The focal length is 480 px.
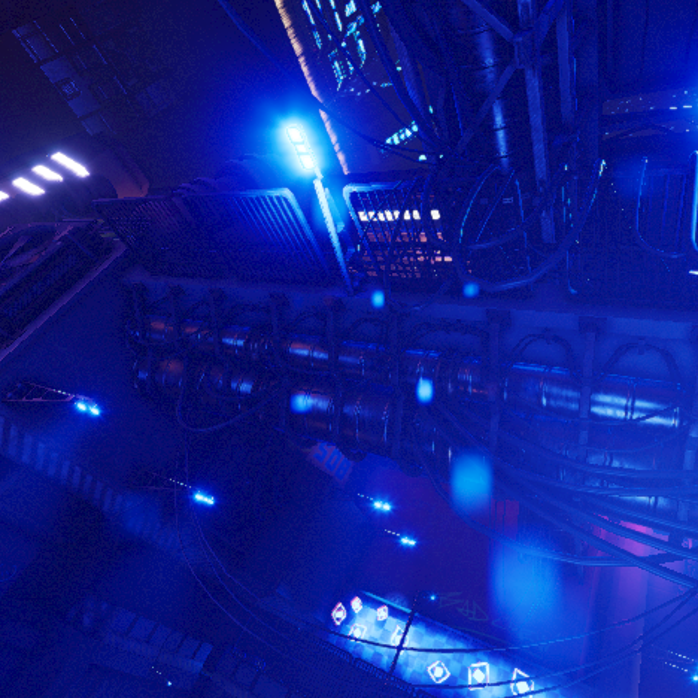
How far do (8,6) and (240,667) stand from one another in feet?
247

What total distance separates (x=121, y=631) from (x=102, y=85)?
84.7 metres

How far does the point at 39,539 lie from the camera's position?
47.2ft

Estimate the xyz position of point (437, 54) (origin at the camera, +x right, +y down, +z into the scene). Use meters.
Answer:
(1.30, -4.24, 6.67)

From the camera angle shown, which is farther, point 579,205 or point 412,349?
point 412,349

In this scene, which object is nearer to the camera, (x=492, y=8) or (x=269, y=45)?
(x=492, y=8)

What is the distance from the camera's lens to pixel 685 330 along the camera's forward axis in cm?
639

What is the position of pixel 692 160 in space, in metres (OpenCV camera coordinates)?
(3.80, -2.08, 4.84)

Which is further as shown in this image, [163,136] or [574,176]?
[163,136]

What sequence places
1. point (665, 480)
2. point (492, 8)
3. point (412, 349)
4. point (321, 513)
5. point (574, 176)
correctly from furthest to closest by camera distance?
1. point (321, 513)
2. point (412, 349)
3. point (665, 480)
4. point (492, 8)
5. point (574, 176)

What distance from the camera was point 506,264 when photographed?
9651 mm

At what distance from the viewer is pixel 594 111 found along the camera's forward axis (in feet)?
34.4

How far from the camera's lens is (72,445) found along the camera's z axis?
13628mm

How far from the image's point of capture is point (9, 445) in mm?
12926

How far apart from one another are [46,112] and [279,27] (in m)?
39.3

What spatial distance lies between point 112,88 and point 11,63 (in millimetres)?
13193

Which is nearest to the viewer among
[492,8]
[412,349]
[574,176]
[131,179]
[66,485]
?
[574,176]

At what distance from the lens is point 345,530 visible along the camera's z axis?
25.4m

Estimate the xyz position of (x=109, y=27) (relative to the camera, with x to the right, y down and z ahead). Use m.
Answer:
(-35.50, -48.51, 75.17)

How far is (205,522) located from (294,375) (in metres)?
9.58

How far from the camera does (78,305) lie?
13.3m

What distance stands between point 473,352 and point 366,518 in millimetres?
20275

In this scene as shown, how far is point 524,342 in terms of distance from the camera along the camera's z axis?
8.27m
